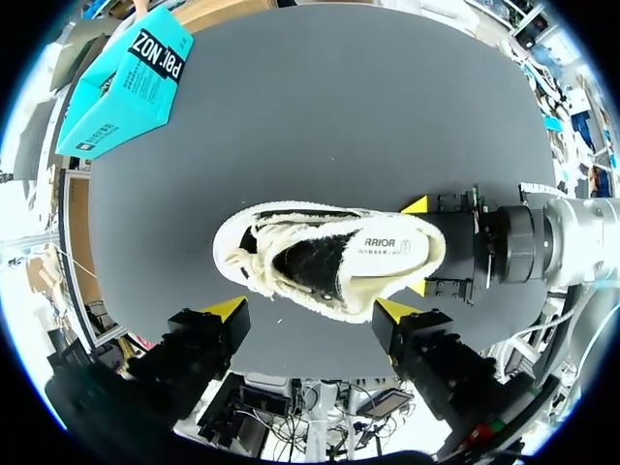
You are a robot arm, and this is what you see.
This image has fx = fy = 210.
viewer distance to the surface at (x=402, y=167) ... 0.24 meters
distance from camera to the surface at (x=203, y=203) ... 0.26 meters
the surface at (x=159, y=306) z-depth ... 0.28 meters
the surface at (x=150, y=294) camera depth ... 0.28 meters
